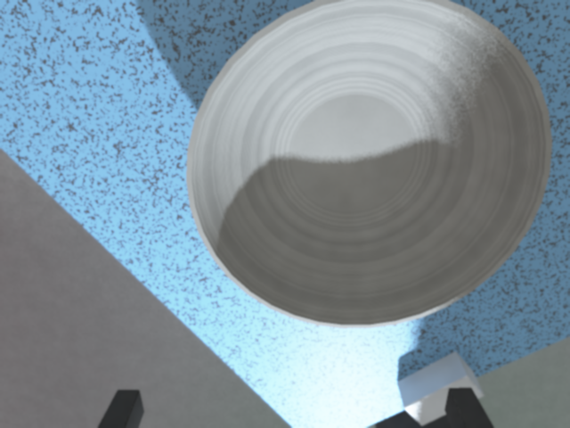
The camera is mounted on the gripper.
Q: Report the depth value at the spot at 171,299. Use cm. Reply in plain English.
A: It's 34.2 centimeters away.
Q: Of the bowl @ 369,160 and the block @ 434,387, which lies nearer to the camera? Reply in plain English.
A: The bowl.
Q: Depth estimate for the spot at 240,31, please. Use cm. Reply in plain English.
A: Close to 25.3 centimeters.
